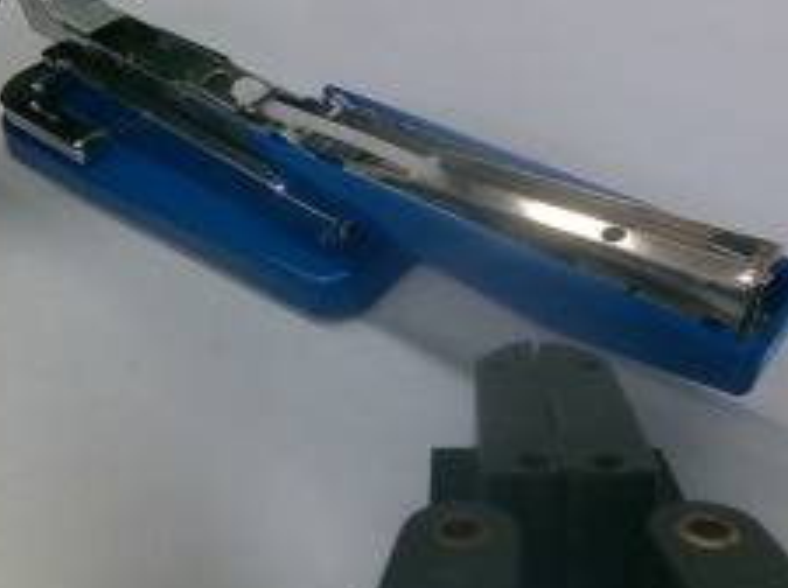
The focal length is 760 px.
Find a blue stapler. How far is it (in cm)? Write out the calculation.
Pixel: (316, 194)
Edges: (340, 315), (417, 119)
Apparent size = sqrt((417 - 340)^2 + (315 - 119)^2) = 211 px
True size ≈ 4.5 cm
Distance from the camera = focal length * true size / apparent size = 760 * 4.5 / 211 = 16.2 cm
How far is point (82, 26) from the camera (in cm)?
19.4
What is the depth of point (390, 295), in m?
0.174
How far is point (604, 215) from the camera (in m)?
0.133
